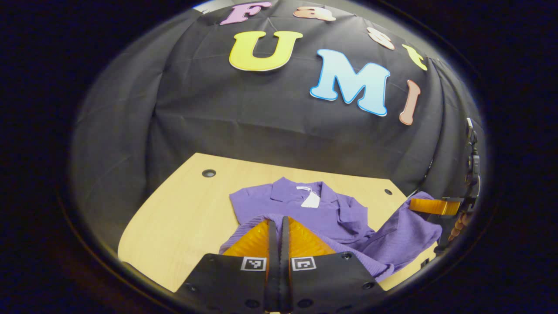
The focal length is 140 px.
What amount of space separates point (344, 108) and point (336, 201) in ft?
1.488

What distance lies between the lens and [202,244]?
0.235 m

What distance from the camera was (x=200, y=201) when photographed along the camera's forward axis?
0.362 metres

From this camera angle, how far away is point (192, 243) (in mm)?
227

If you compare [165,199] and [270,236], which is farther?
[165,199]

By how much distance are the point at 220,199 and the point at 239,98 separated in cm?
49.1

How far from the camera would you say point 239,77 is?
524 millimetres

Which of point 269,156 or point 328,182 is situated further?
point 269,156

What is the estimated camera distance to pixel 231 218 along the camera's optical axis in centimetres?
33.6

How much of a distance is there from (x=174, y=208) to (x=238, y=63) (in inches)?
28.62

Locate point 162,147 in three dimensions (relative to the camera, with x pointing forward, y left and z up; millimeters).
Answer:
(727, 821, 99)

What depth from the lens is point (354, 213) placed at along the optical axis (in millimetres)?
375

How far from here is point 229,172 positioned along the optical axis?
0.539 metres

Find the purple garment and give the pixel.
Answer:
[305,209]

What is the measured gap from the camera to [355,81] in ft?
1.578

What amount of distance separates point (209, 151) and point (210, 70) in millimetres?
501

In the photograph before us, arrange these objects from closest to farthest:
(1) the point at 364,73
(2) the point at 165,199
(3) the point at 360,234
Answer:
(3) the point at 360,234 → (2) the point at 165,199 → (1) the point at 364,73

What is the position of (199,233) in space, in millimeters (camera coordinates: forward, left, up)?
(261, 198, -210)

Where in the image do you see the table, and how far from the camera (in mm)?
(174, 231), 237 mm
